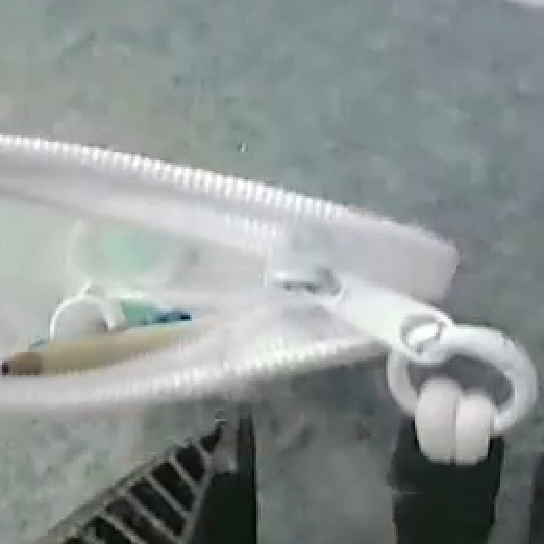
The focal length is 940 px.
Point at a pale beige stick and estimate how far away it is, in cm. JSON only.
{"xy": [109, 347], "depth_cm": 16.3}
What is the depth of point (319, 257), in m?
0.151
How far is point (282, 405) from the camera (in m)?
0.319
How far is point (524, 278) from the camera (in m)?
0.335
